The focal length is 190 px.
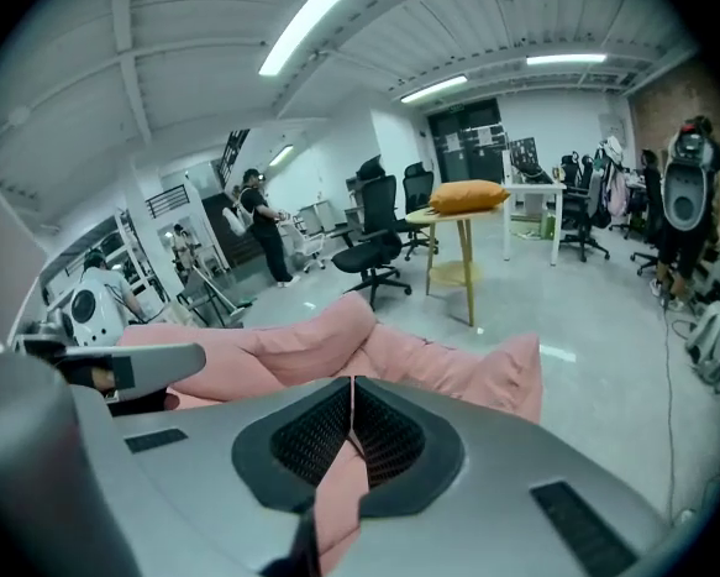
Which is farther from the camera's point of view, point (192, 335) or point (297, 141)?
point (297, 141)

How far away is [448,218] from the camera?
2.729ft

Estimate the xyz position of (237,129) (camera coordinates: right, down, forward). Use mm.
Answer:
(-1862, -2466, 2016)

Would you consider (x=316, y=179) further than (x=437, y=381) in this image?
Yes

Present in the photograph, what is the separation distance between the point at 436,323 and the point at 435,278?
12.04 inches

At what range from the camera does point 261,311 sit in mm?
2126

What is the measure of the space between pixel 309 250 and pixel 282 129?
3.122 metres

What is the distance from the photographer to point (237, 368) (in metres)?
0.359

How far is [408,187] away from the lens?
90.38 inches

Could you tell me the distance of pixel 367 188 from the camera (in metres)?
1.583

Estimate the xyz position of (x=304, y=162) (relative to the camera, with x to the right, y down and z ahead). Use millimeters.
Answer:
(-1379, -3184, 4067)

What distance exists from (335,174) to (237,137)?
323.6 cm

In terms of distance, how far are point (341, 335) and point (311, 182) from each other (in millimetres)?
4770

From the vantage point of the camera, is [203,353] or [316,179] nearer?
[203,353]

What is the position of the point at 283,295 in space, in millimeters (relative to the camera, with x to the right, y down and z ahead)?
(-1018, 101, 2373)

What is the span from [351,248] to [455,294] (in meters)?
0.998

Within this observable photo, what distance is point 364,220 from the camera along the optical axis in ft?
5.679

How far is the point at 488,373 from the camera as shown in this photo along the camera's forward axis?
297mm

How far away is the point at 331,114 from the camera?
291.3 centimetres

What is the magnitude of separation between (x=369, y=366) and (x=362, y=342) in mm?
83

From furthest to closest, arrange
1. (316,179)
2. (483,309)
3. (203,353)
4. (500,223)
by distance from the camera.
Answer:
(316,179)
(500,223)
(483,309)
(203,353)

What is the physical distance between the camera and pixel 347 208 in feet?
12.755

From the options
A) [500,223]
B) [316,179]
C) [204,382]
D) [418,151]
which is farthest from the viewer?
[316,179]
